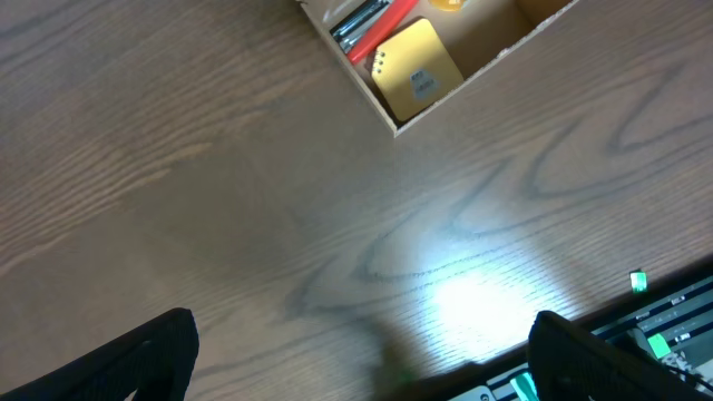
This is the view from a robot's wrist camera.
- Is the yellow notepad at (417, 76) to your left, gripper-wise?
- Nope.
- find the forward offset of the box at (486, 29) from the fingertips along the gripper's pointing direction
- About 34.6 centimetres, forward only.
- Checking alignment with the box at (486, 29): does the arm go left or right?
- Hmm, right.
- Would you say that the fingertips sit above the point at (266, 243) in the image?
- Nope.
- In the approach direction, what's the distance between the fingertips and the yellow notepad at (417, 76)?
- Close to 32.4 centimetres.
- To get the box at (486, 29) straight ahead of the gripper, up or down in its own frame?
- Go up.
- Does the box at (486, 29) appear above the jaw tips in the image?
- Yep.
